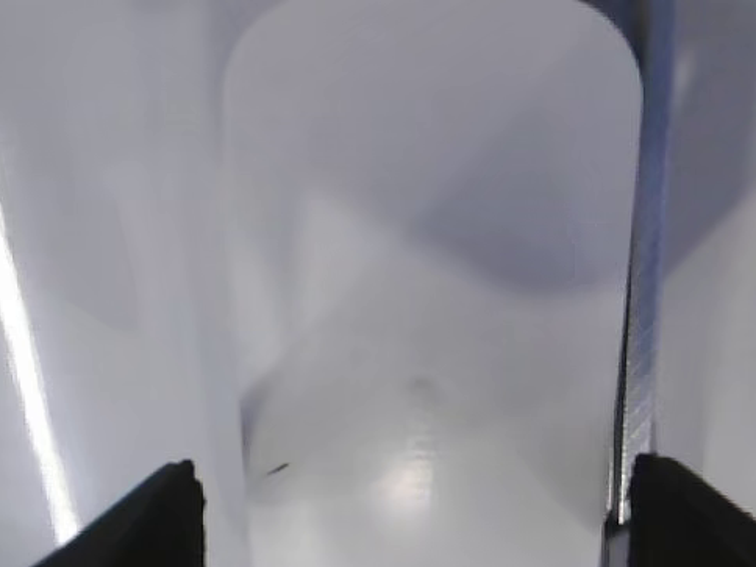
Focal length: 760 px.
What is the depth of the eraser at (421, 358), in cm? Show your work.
Actual size: about 6.1 cm
Edge pixels: (239, 358), (620, 358)
Apparent size = 620 - 239 = 381 px
Depth = focal length * actual size / apparent size = 760 * 6.1 / 381 = 12.2 cm
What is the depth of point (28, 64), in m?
0.14
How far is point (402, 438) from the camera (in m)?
0.13
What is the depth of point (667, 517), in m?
0.10
